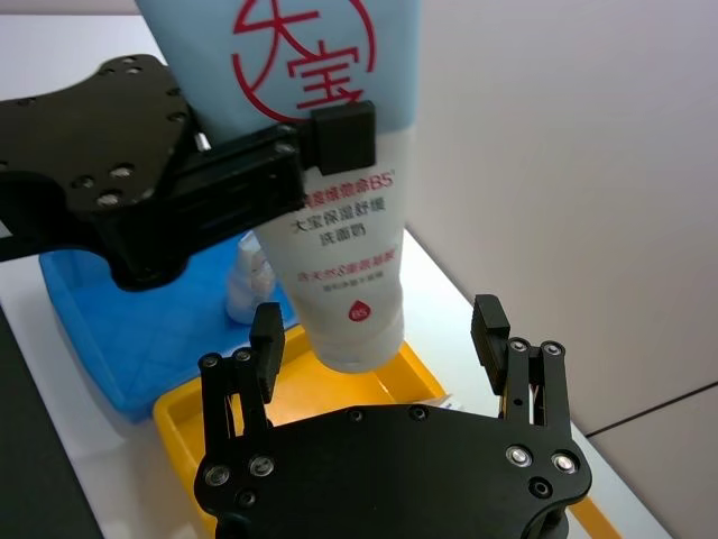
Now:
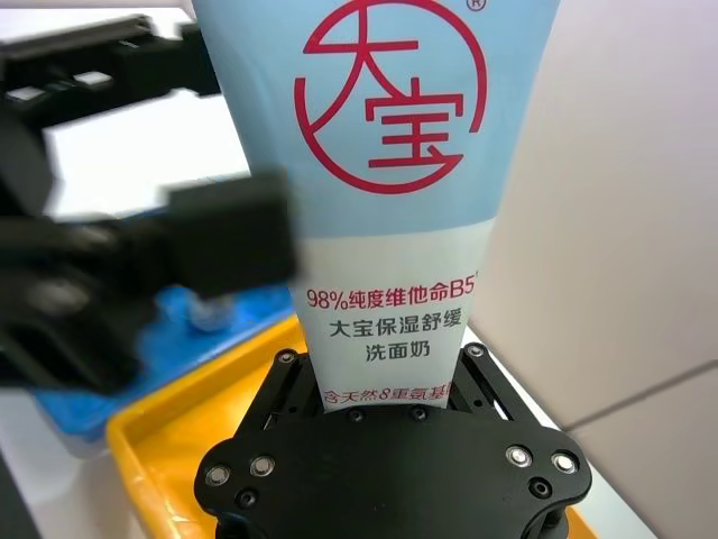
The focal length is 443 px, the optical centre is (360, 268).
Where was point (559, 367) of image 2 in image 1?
[580, 371]
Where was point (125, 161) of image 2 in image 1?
hidden
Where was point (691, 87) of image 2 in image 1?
out of view
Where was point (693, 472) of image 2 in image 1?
[714, 479]
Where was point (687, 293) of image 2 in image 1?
[712, 301]
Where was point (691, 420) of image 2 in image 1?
[713, 427]
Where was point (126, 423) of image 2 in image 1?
[171, 403]
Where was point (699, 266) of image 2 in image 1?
out of view
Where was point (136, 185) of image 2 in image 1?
hidden
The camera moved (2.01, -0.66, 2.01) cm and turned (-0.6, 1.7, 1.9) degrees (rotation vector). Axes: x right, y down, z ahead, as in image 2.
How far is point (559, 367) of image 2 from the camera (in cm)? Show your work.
Match in image 1: (580, 371)
Lens distortion: small
Without the rotation = (580, 371) rotated by (0.6, -1.7, -1.9) degrees = (567, 358)
Parallax in y = 358 - 367 = -9 px, too small to triangulate
Estimated depth ≈ 54.2 cm
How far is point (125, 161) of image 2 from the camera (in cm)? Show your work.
Match in image 1: hidden, so can't triangulate
Estimated depth ≈ 56.2 cm
